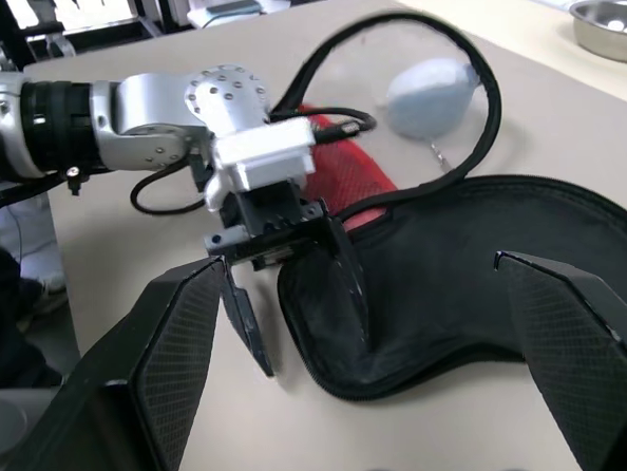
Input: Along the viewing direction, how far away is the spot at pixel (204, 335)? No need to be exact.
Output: 3 in
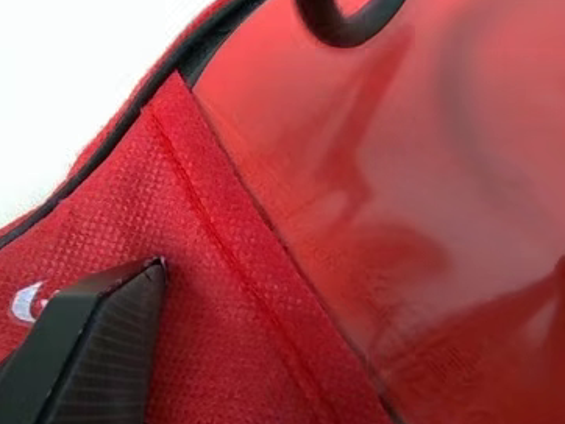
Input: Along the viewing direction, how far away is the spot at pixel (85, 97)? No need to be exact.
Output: 5 in
